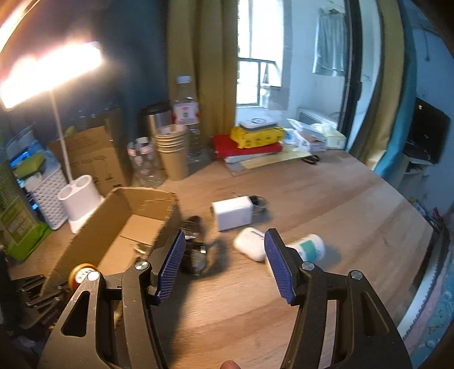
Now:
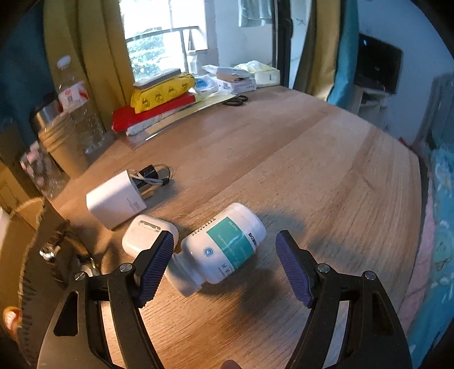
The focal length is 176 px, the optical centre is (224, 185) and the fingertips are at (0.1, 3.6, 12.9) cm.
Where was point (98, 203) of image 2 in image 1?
[224, 212]
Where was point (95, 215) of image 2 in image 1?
[218, 219]
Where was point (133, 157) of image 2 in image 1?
[234, 183]
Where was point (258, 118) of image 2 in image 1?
[326, 179]
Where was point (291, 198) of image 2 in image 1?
[337, 239]
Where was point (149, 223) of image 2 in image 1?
[258, 234]
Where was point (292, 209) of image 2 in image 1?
[336, 246]
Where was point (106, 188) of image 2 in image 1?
[231, 203]
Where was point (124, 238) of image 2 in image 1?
[237, 239]
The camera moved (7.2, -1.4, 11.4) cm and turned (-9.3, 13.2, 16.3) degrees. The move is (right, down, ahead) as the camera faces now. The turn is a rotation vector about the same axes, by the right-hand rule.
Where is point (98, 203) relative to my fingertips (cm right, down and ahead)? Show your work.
Same point in image 1: (224, 212)
Lens distortion: too large to triangulate
Depth ≈ 14.0 cm
Right of the camera ≈ -12.5 cm
Down from the camera ≈ 1.8 cm
Offset = (right, down, depth) − fingertips = (-12.5, 1.8, 14.0) − (0.1, 3.6, 12.9) = (-12.6, -1.8, 1.1) cm
If I closed now, would that point be between the fingertips? no
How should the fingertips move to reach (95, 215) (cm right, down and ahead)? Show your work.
Same point in image 1: (218, 219)
Lens distortion: too large to triangulate
Depth ≈ 14.2 cm
Right of the camera ≈ -13.2 cm
Down from the camera ≈ 3.1 cm
Offset = (right, down, depth) − fingertips = (-13.2, 3.1, 14.2) − (0.1, 3.6, 12.9) = (-13.3, -0.5, 1.3) cm
If I closed now, would that point be between the fingertips? no
